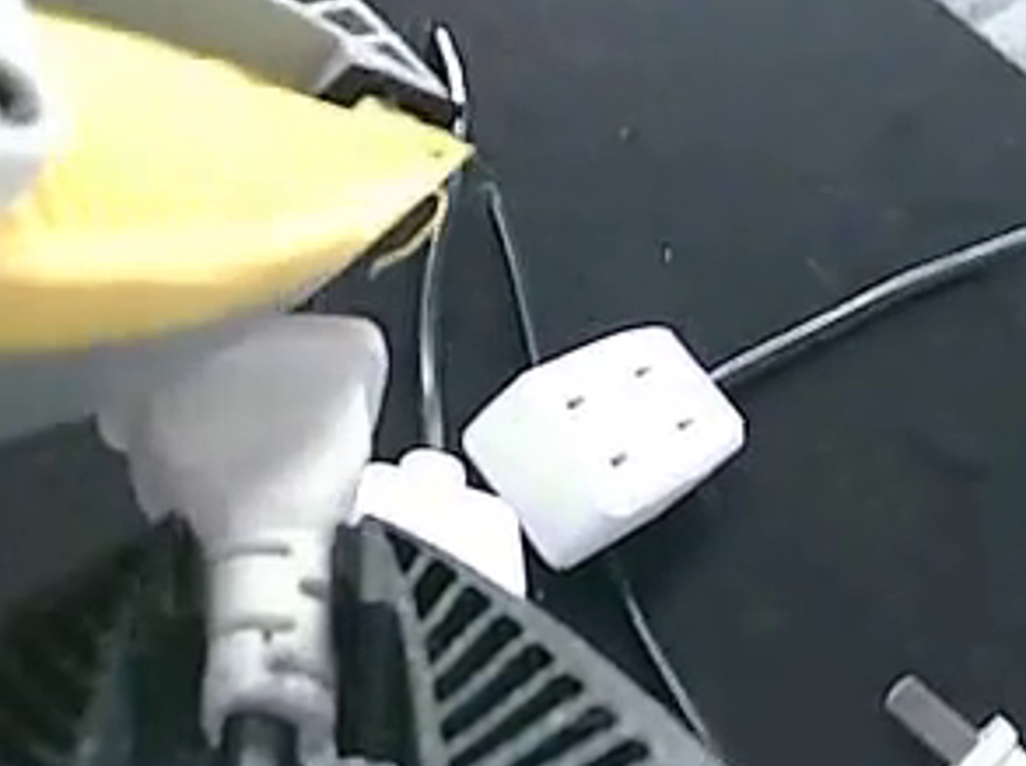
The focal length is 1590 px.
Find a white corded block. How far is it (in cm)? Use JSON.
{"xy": [621, 424], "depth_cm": 26.6}
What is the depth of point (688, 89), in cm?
37.0
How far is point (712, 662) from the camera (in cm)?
27.2
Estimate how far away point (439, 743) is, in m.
0.10
